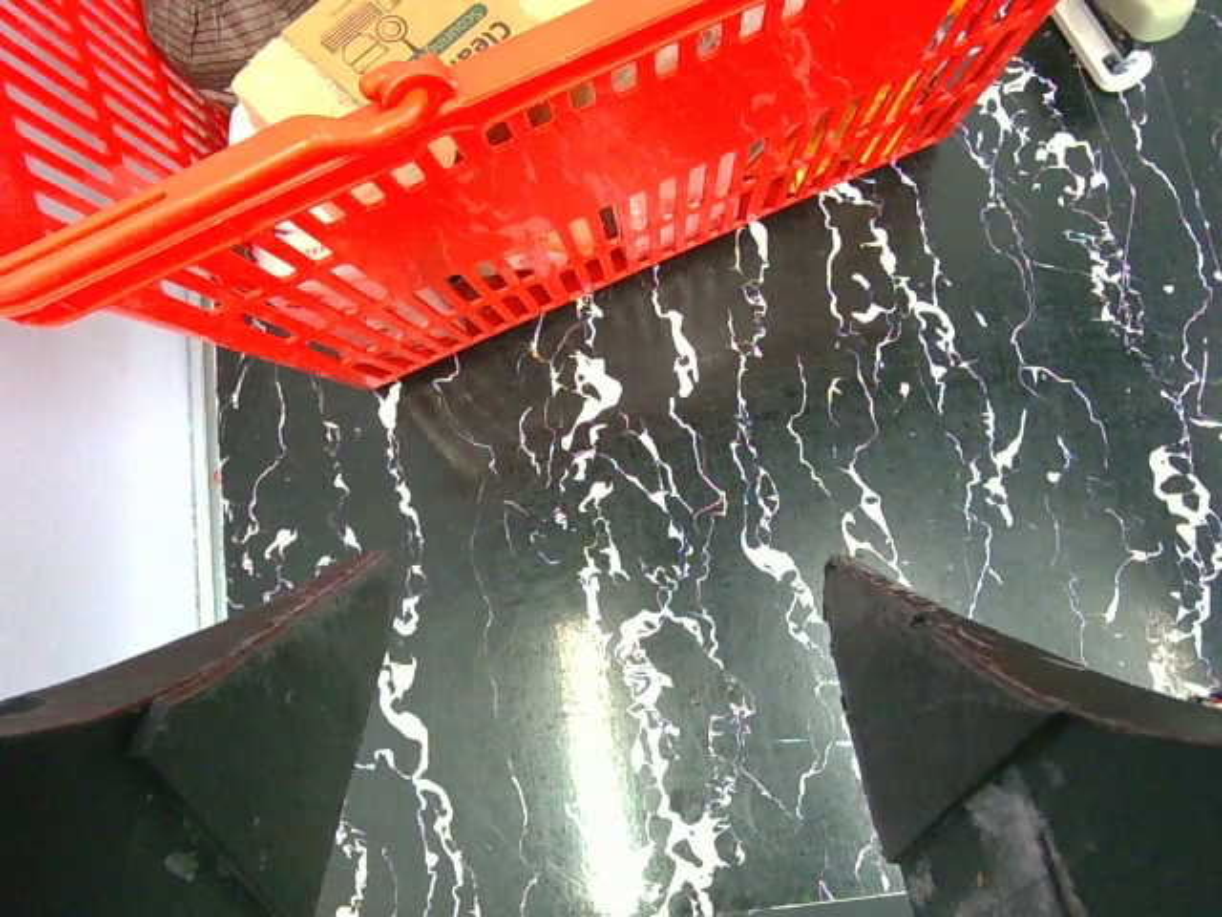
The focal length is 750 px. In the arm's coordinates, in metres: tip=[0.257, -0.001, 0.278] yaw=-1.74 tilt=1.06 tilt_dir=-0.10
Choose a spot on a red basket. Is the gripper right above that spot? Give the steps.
Red basket: at (340, 249)
Going straight down, the gripper lands at: (663, 592)
Offset right in the picture ≈ -0.113 m
Offset up in the picture ≈ 0.121 m
Picture right, in the arm's axes = (cos(yaw), sin(yaw)) = (cos(-1.74), sin(-1.74)) = (-0.168, -0.986)
Picture up, in the arm's axes = (-sin(yaw), cos(yaw)) = (0.986, -0.168)
Move = offset right × picture right + offset up × picture up = -0.113 × (-0.168, -0.986) + 0.121 × (0.986, -0.168) = (0.138, 0.091) m
Target = tip + move = (0.257, -0.001) + (0.138, 0.091) = (0.395, 0.090) m
Distance to move = √(0.138² + 0.091²) = 0.165 m
Lined up (within 0.02 m)? 0.165 ≥ 0.02, so no
